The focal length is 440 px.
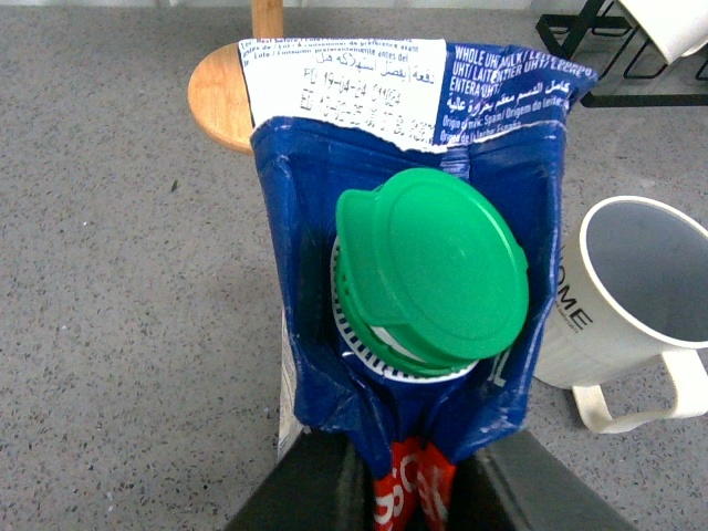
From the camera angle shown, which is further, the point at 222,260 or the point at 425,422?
the point at 222,260

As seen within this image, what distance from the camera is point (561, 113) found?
80 mm

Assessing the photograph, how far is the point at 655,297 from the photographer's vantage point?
0.828 ft

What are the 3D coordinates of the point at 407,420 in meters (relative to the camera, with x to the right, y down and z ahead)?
(0.009, 0.025, 0.073)

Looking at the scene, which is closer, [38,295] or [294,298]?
[294,298]

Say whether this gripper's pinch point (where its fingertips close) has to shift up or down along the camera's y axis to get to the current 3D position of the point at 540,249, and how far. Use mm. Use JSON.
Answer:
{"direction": "up", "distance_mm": 22}

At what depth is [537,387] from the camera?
27.6cm

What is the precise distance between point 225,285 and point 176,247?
4.4 centimetres

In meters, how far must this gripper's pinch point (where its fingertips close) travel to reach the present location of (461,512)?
0.036

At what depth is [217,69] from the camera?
1.201 ft

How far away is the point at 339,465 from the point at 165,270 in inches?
9.83

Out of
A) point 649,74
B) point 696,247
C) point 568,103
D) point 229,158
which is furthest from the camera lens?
point 649,74

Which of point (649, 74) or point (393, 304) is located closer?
point (393, 304)

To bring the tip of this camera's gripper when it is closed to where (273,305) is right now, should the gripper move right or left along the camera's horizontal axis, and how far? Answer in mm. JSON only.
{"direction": "left", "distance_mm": 60}

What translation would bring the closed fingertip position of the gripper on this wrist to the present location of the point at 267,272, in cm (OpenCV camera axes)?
(-6.7, -1.8, 18.8)

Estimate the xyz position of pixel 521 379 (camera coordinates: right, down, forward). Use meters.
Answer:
(0.026, 0.017, 0.068)

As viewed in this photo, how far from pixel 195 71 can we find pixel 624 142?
15.31 inches

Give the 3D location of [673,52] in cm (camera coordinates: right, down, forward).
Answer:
(26.5, -18.2, 36.4)

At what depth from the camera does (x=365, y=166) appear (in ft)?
0.277

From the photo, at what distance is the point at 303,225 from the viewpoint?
0.240 ft

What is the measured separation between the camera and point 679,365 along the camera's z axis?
0.196m

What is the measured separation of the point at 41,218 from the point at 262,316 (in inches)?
6.42

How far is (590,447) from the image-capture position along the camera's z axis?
0.262 m

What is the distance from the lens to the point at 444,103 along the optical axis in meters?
0.088

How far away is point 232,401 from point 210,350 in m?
0.033

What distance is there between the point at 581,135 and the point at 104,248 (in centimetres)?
40.6

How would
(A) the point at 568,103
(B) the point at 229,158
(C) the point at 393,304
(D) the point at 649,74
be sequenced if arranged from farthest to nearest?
(D) the point at 649,74 > (B) the point at 229,158 > (A) the point at 568,103 > (C) the point at 393,304
